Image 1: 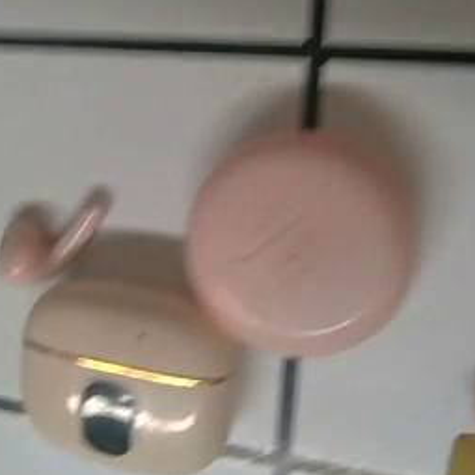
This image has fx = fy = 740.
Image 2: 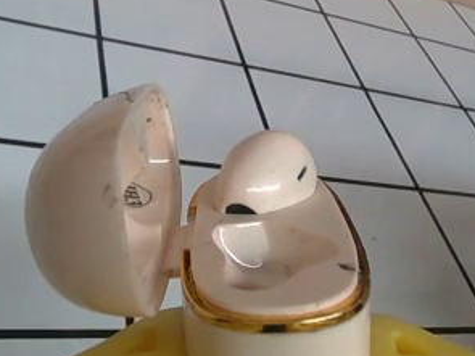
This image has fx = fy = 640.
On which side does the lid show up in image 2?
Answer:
left
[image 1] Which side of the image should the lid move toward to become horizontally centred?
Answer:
right
